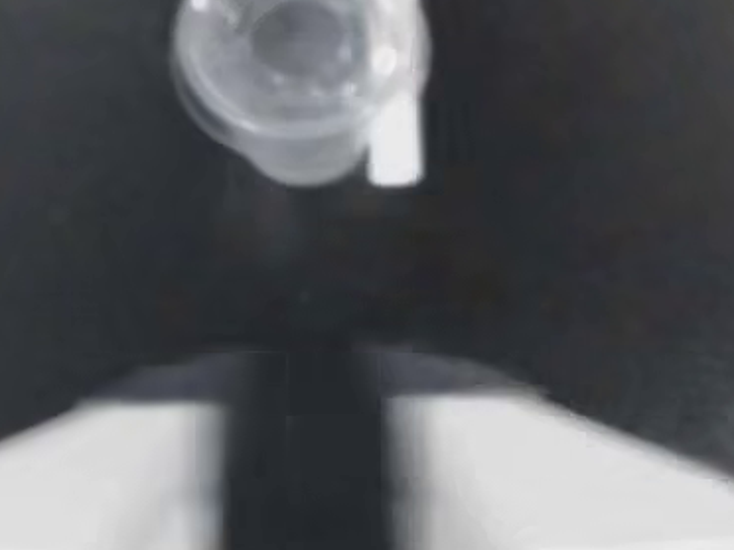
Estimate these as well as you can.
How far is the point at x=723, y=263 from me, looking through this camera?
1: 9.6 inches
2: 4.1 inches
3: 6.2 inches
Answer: 1
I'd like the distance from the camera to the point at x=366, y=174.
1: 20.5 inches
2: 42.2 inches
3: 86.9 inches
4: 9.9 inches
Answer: 4
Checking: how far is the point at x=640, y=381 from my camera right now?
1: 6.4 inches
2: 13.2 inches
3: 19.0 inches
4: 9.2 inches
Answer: 4
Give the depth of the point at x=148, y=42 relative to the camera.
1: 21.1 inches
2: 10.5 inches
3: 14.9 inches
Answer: 2
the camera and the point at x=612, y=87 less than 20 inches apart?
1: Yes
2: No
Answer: 1
